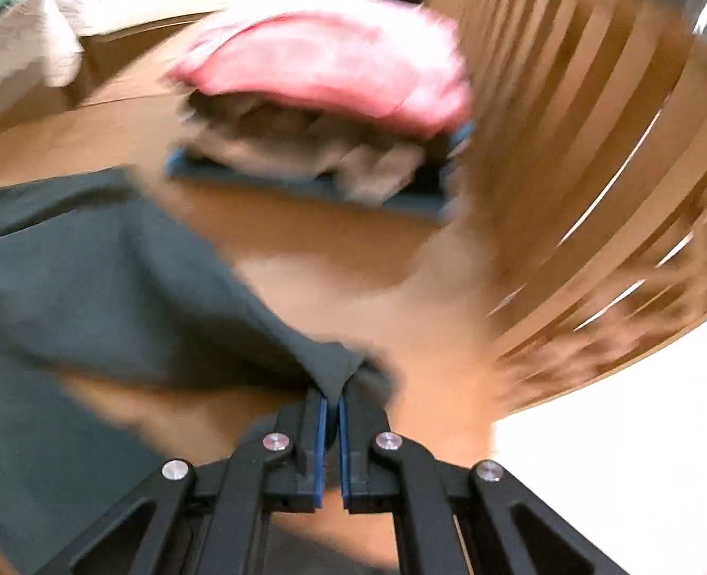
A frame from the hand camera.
The distance between the lens and the spot at pixel (169, 401) is 18.0 centimetres.
The actual distance between the spot at pixel (178, 205) and the spot at pixel (328, 197) is close to 13.5 centimetres.
The estimated depth of the spot at pixel (178, 205) from the camera is 25.5 centimetres.
